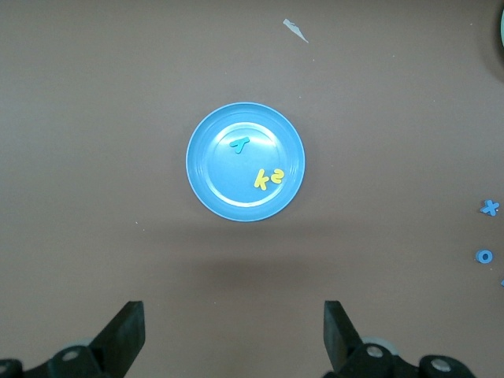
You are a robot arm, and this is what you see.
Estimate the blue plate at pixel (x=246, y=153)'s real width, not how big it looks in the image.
19.7 cm.
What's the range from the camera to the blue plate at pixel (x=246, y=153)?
52.4 cm.
